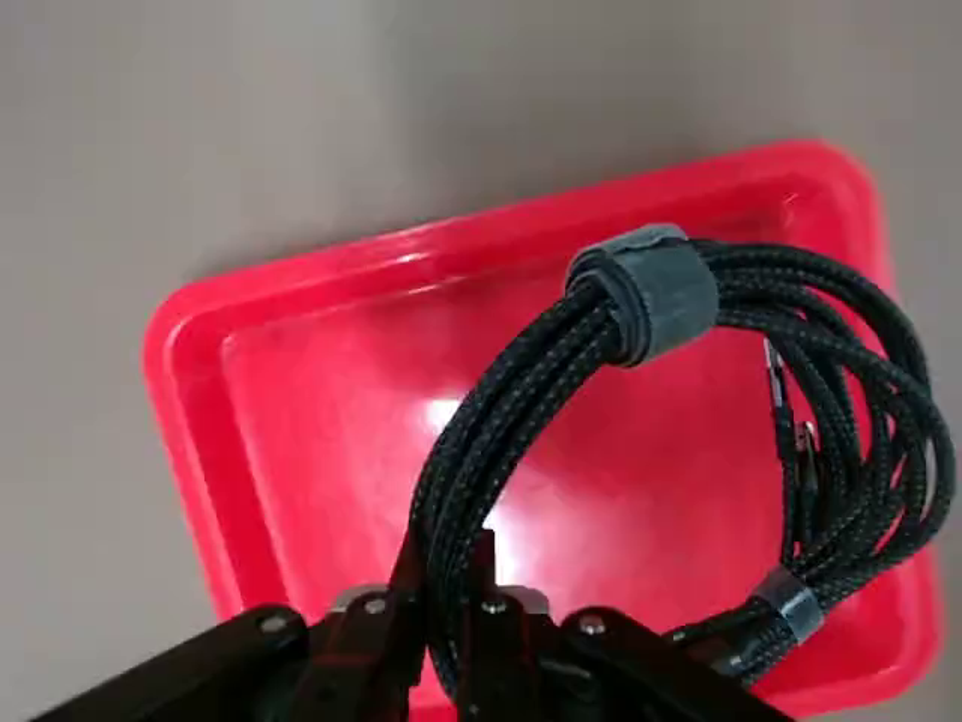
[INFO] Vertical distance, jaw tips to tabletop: 122 mm
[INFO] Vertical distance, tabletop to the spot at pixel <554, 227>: 35 mm
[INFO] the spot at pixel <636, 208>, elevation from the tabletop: 31 mm
